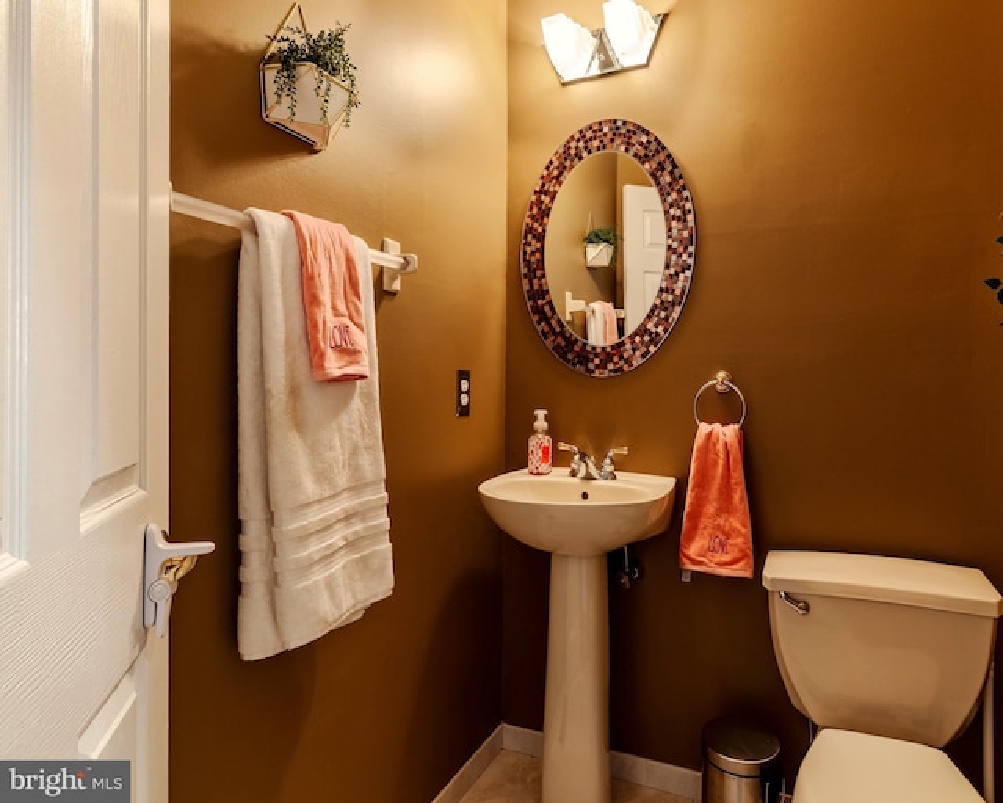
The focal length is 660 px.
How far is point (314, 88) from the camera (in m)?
1.208
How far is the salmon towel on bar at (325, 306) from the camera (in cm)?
123.5
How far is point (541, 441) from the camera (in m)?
2.115
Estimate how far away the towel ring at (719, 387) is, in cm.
193.5
